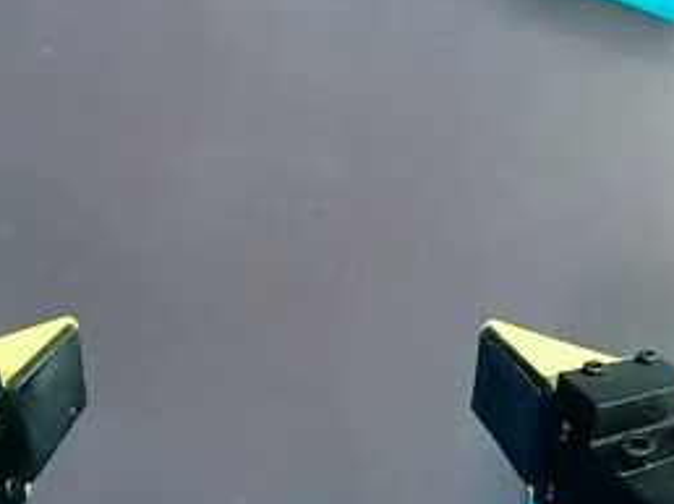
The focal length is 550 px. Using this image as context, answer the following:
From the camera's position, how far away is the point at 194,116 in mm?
365

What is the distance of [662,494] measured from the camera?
2.35 inches

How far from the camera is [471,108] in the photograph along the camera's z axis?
17.01 inches

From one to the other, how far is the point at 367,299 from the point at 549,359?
275mm

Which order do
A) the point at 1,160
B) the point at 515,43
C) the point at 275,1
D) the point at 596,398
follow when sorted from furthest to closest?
the point at 515,43
the point at 275,1
the point at 1,160
the point at 596,398

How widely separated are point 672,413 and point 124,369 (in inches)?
12.17

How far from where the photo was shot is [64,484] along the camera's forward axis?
0.295 meters

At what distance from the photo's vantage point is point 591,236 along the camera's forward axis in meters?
0.442

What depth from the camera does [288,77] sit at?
39.1 centimetres

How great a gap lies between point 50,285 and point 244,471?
16.9 centimetres

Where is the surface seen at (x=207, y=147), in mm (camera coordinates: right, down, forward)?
(-88, -70, 363)

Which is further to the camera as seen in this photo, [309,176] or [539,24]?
[539,24]

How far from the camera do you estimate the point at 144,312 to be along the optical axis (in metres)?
0.331

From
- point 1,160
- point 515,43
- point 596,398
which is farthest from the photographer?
point 515,43

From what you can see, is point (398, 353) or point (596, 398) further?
point (398, 353)

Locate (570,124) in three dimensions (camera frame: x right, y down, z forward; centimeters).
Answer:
(21.6, -10.7, 46.2)

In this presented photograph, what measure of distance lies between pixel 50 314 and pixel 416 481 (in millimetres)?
265

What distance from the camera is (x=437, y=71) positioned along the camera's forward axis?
1.410 feet

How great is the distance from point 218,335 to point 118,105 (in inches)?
6.74

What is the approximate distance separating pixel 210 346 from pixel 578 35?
17.83 inches

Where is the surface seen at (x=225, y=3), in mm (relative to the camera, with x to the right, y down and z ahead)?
(-85, -191, 388)

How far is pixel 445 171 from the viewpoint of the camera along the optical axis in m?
0.413

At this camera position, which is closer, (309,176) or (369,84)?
(309,176)
